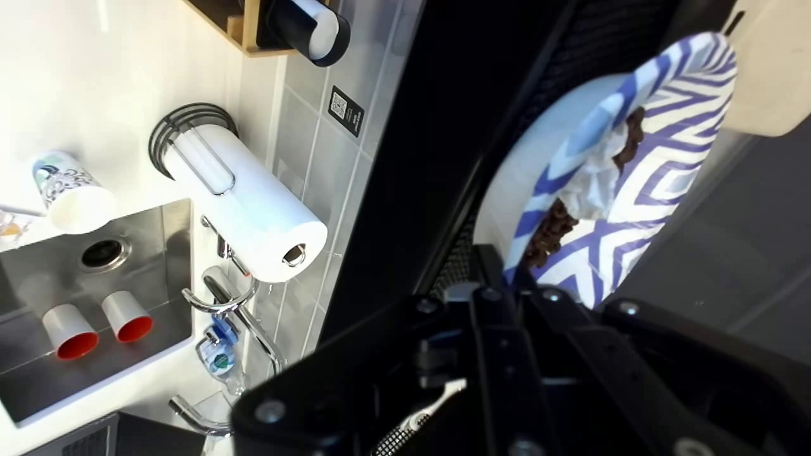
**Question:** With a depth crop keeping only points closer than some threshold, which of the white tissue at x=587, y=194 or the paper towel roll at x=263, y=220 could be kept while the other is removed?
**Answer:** The white tissue

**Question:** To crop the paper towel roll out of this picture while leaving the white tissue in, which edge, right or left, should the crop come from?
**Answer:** Left

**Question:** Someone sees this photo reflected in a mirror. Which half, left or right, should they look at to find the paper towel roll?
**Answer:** Right

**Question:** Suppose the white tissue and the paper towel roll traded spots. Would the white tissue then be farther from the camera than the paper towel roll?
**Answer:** Yes

